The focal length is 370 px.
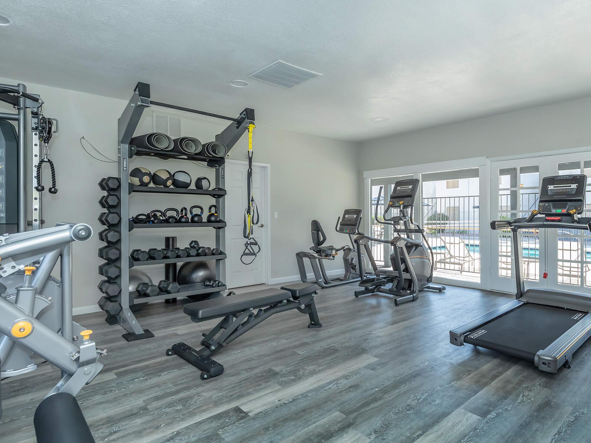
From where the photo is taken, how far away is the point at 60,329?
8.33ft

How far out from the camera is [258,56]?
3378 mm

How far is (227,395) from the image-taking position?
7.78ft

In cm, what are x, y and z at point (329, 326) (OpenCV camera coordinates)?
(34, 107, 381)

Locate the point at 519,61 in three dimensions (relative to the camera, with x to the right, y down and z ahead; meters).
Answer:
(2.09, -1.49, 3.53)

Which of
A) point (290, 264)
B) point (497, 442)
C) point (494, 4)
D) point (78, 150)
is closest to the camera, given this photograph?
point (497, 442)

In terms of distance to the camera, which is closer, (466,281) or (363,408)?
(363,408)

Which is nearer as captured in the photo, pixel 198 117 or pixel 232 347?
pixel 232 347

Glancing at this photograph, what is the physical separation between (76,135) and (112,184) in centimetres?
97

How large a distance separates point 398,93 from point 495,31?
1.49m

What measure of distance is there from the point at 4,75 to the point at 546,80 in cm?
564

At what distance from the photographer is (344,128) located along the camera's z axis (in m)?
6.14

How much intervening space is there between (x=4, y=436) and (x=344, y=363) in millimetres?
2103

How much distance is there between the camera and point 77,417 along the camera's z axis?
1.19 metres

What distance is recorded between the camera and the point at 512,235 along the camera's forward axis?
527cm

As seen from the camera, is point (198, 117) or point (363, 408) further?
point (198, 117)

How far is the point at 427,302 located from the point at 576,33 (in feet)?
10.5

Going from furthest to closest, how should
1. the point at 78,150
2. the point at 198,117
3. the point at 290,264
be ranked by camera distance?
the point at 290,264, the point at 198,117, the point at 78,150

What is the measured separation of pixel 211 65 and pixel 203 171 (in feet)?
6.46

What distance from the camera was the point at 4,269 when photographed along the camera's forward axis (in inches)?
61.2

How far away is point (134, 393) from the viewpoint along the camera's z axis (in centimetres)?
240

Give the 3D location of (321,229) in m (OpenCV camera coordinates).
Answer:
(0.40, 0.13, 5.84)

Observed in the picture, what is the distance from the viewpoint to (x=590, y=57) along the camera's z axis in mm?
3455
